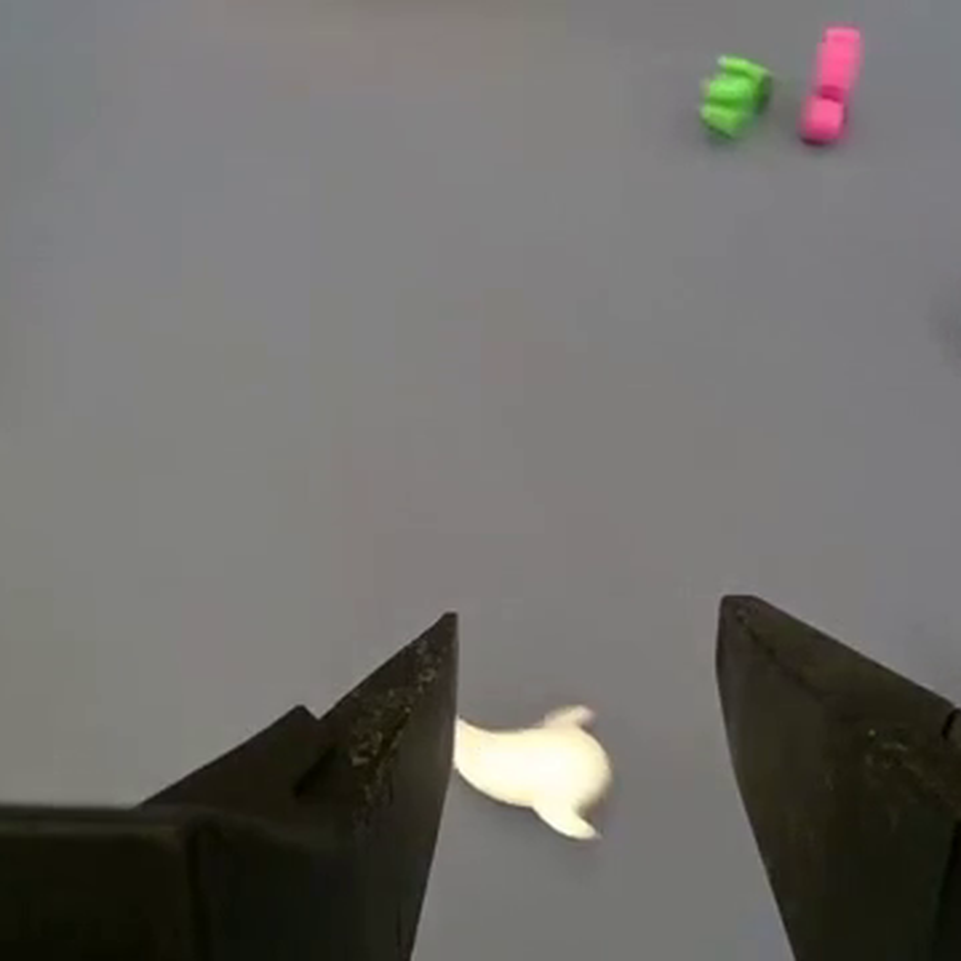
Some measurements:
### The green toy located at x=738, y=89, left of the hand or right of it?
Right

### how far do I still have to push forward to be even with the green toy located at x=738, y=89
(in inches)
7.2 inches

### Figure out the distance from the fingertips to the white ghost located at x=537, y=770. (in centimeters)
4.7 centimeters

